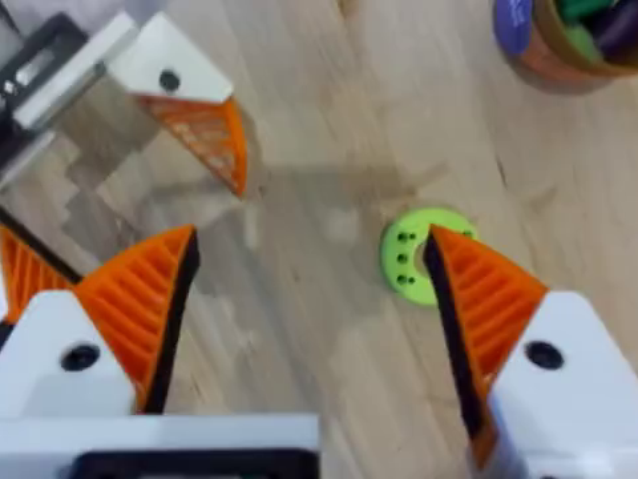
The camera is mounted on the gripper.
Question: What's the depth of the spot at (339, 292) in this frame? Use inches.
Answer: 17.7 inches

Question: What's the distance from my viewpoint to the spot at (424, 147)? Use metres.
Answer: 0.437 metres

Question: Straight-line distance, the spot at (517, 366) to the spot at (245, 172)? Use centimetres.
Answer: 19.0 centimetres

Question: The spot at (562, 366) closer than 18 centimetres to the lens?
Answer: yes

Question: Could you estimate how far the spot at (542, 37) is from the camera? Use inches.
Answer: 14.2 inches

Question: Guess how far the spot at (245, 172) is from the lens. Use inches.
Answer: 10.6 inches

